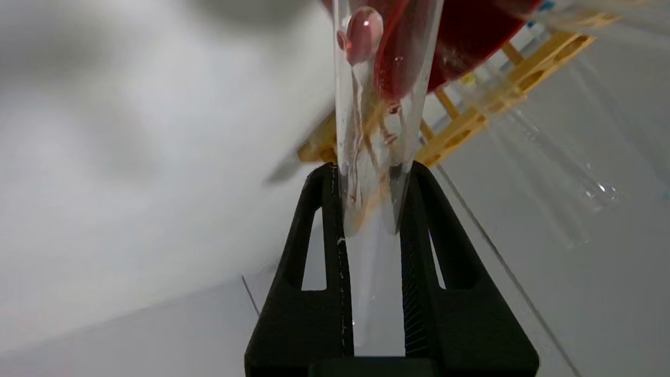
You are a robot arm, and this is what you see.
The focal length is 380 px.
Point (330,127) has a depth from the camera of 0.345 metres.
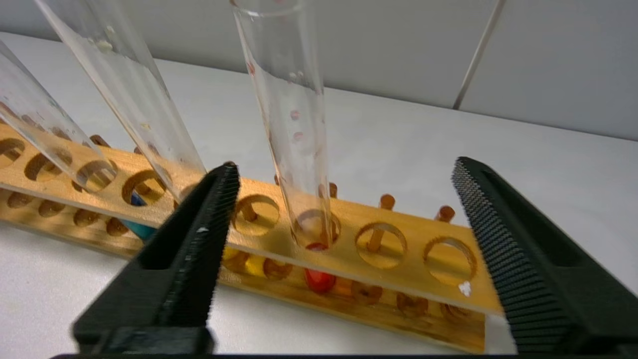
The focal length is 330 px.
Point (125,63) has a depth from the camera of 0.087 metres.
